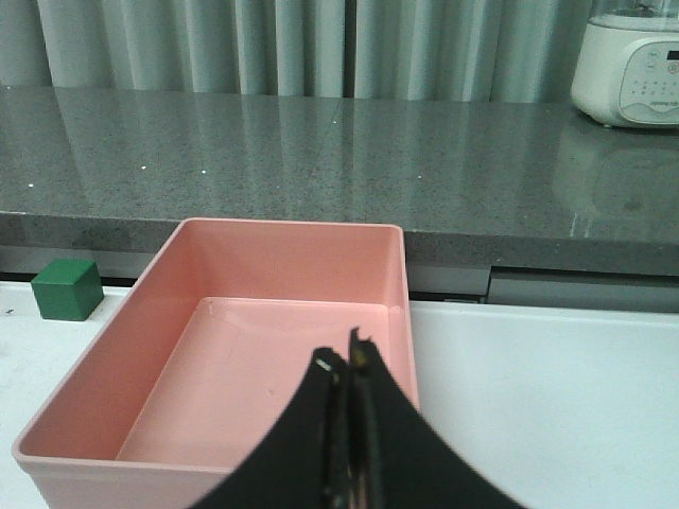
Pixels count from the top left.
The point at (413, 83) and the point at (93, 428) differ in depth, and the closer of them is the point at (93, 428).
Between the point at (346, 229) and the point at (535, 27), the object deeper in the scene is the point at (535, 27).
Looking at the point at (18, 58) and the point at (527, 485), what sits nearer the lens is the point at (527, 485).
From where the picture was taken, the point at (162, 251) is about 508mm away.
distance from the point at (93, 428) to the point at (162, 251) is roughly 178mm
